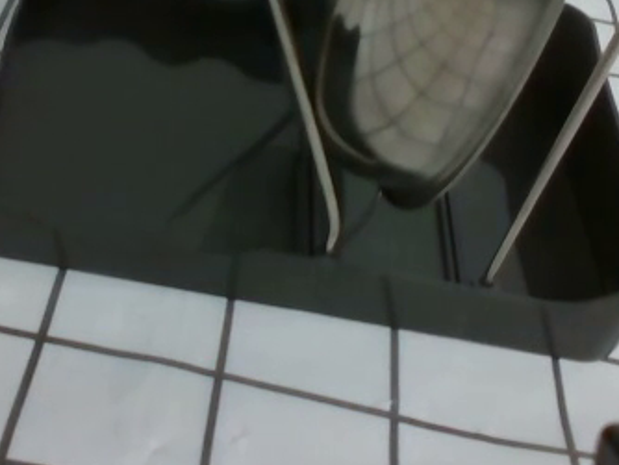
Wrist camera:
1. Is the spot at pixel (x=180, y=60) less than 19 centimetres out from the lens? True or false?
False
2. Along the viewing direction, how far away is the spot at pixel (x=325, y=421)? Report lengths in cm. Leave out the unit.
31
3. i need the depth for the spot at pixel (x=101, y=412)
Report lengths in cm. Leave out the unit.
30
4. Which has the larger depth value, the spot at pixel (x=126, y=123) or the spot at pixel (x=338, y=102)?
spot at pixel (x=126, y=123)
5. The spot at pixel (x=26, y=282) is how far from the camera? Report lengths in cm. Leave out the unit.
32
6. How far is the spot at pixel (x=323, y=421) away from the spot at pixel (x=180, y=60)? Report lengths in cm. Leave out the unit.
16
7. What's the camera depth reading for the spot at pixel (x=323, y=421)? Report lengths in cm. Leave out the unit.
31
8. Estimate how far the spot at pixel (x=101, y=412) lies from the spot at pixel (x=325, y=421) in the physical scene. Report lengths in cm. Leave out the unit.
6
